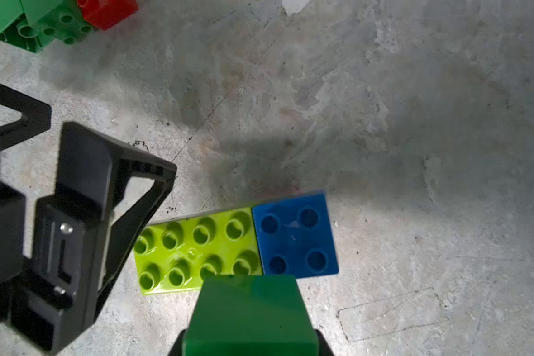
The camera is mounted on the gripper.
Which way should I push the blue brick seen at [294, 235] to get it closer to the lime brick seen at [196, 250]: left or right, from the camera's view? left
In pixel coordinates with the origin at the top-left and y increasing downward, which has the larger y value: the blue brick seen at [294, 235] or the dark green lego brick seen at [247, 328]? the dark green lego brick
Would a depth camera at this viewpoint give the blue brick seen at [294, 235] a greater depth reading than the dark green lego brick seen at [247, 328]? yes
If the lime brick seen at [196, 250] is ranked as more distant from the camera than the dark green lego brick seen at [247, 328], is that ranking wrong or correct? correct
If the lime brick seen at [196, 250] slid into the blue brick seen at [294, 235], which way would the blue brick seen at [294, 235] get knocked from the camera's view, right or left? right
